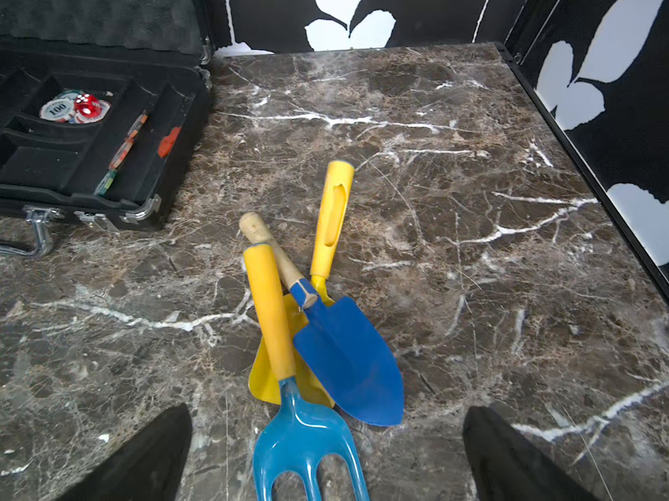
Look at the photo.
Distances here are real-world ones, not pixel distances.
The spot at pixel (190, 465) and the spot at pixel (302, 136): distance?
approx. 32.5 centimetres
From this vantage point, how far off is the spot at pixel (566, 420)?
approx. 22.6 centimetres
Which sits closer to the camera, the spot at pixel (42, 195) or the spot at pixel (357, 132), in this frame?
the spot at pixel (42, 195)
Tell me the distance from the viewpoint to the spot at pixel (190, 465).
approx. 19.6 centimetres
